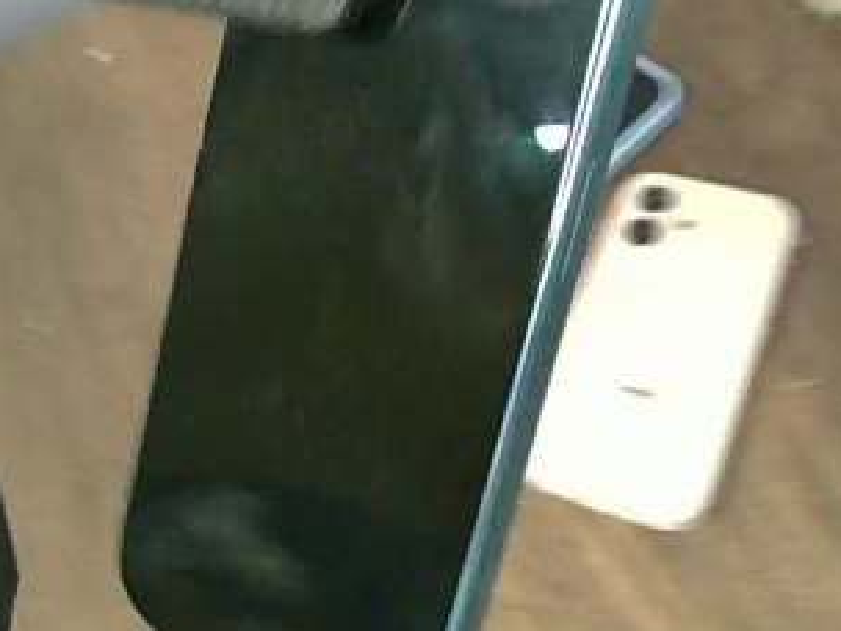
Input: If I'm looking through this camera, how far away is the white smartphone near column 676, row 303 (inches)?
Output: 17.5 inches
